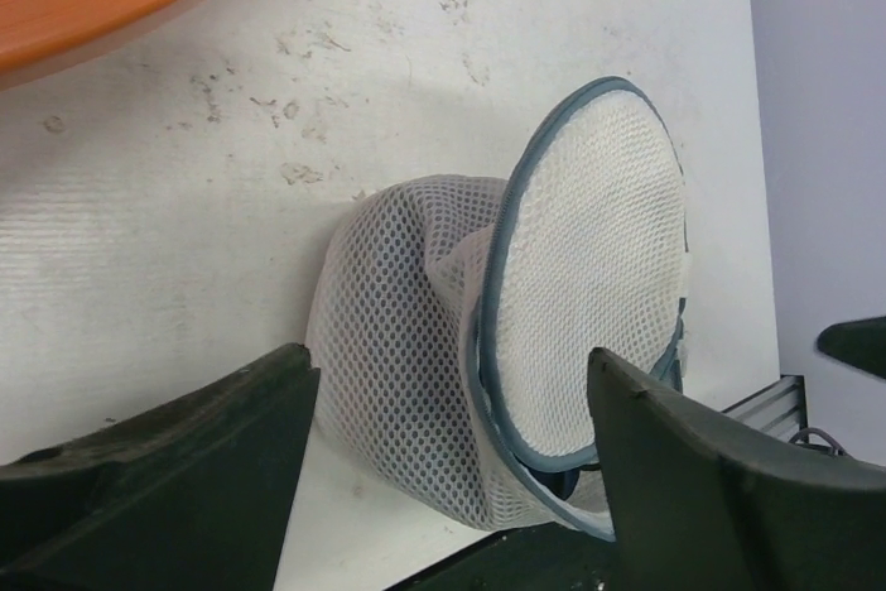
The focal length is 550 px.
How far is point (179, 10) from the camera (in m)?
0.238
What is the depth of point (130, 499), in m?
0.069
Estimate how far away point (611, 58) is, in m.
0.469
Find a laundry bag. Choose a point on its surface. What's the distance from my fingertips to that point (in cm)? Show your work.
Where the fingertips would meet: pixel (447, 357), depth ≈ 14.9 cm
Laundry bag: pixel (494, 274), depth ≈ 17.0 cm
Forward = object depth - fingertip depth = 17.0 - 14.9 = 2.1 cm
Right of the fingertips ≈ 1.4 cm
Down from the fingertips ≈ -2.3 cm
Total distance = √(forward² + right² + down²) = √(2.1² + 1.4² + (-2.3)²) = 3.4 cm
